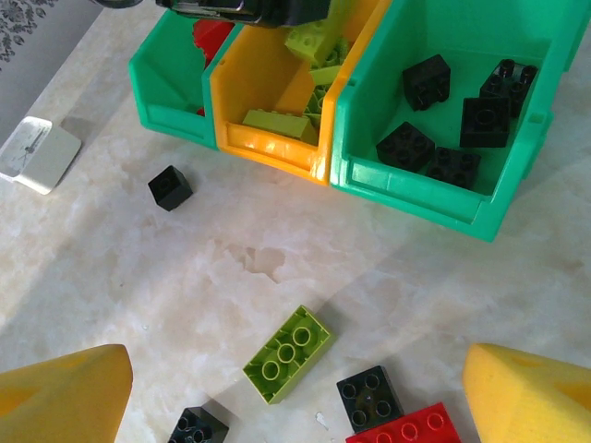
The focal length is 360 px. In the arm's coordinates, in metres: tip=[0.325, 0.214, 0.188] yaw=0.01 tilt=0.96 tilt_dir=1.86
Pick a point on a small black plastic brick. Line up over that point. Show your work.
Small black plastic brick: pixel (370, 401)
Spot straight below the gripper: (389, 384)
Gap right in the picture ≈ -0.012 m
Gap up in the picture ≈ -0.009 m
Picture right, in the arm's axes = (cos(yaw), sin(yaw)) = (cos(0.01), sin(0.01)) = (1.000, 0.010)
Picture up, in the arm's axes = (-sin(yaw), cos(yaw)) = (-0.010, 1.000)
Move = gap right × picture right + gap up × picture up = -0.012 × (1.000, 0.010) + (-0.009) × (-0.010, 1.000) = (-0.012, -0.009) m
Goal = tip + move = (0.325, 0.214) + (-0.012, -0.009) = (0.313, 0.205) m
Distance to move = √((-0.012)² + (-0.009)²) = 0.015 m
Lined up before moving (within 0.02 m)? 0.015 < 0.02, so yes
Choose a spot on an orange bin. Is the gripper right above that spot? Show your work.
Orange bin: pixel (259, 74)
Spot straight below the gripper: (389, 384)
Gap right in the picture ≈ -0.082 m
Gap up in the picture ≈ 0.266 m
Picture right, in the arm's axes = (cos(yaw), sin(yaw)) = (cos(0.01), sin(0.01)) = (1.000, 0.010)
Picture up, in the arm's axes = (-sin(yaw), cos(yaw)) = (-0.010, 1.000)
Move = gap right × picture right + gap up × picture up = -0.082 × (1.000, 0.010) + 0.266 × (-0.010, 1.000) = (-0.085, 0.265) m
Goal = tip + move = (0.325, 0.214) + (-0.085, 0.265) = (0.240, 0.479) m
Distance to move = √((-0.085)² + 0.265²) = 0.278 m
Lined up (within 0.02 m)? 0.278 ≥ 0.02, so no
